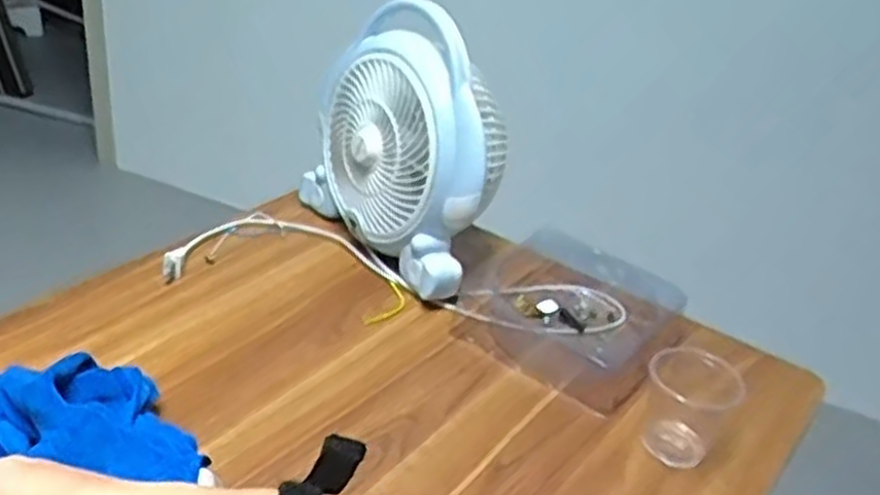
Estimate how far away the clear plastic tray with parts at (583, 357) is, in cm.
79.8
